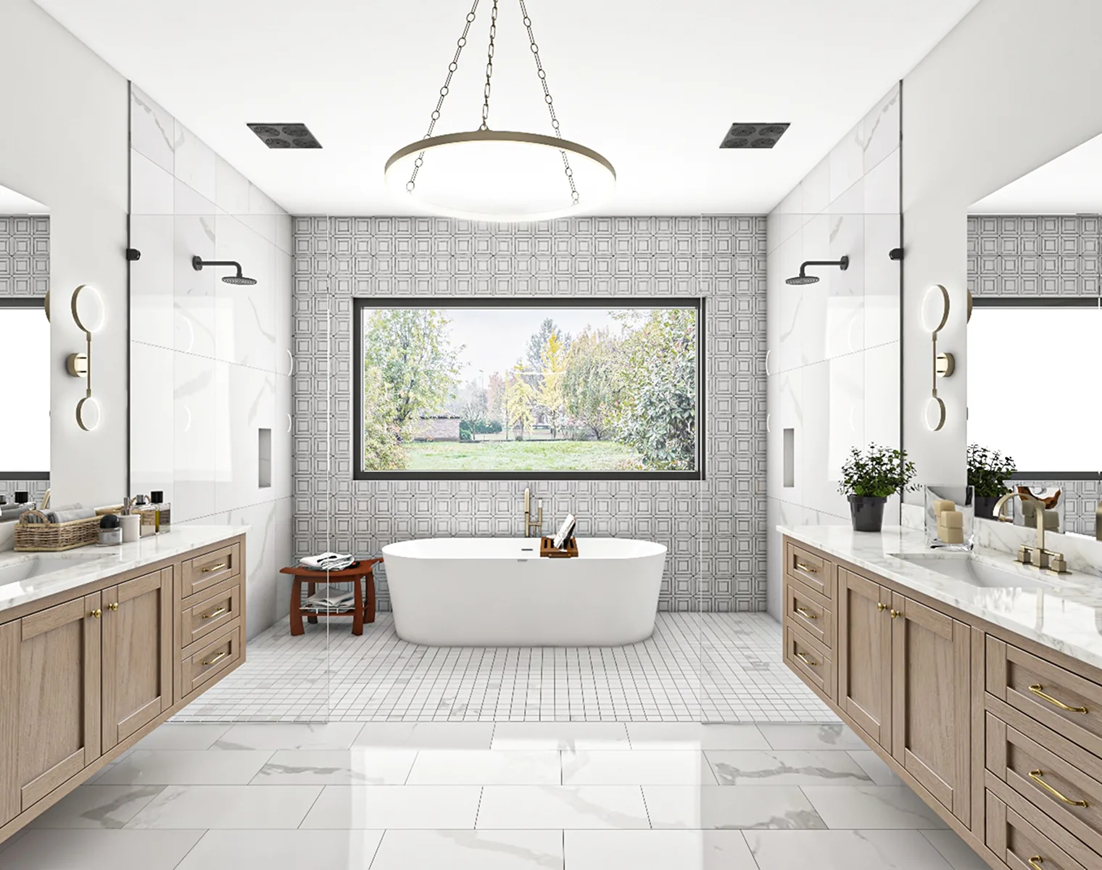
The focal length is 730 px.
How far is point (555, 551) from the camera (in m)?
4.656
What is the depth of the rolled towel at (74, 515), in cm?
284.8
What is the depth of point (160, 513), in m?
3.105
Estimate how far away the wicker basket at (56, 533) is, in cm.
262.7
